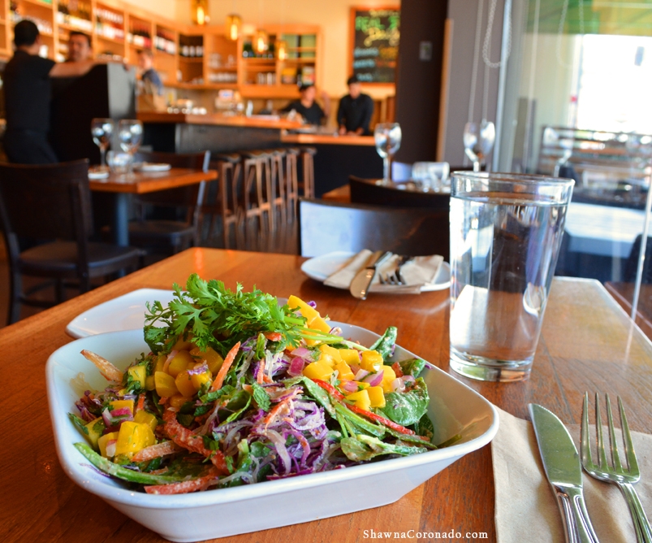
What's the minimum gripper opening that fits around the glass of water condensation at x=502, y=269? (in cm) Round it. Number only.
8
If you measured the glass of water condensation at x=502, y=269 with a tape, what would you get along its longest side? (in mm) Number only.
160
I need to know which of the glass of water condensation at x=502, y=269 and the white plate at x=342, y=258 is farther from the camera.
white plate
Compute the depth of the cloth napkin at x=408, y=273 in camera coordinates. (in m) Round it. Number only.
0.93
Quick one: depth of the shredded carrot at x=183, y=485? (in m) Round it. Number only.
0.53
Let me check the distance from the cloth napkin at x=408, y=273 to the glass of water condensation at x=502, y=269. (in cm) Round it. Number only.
25
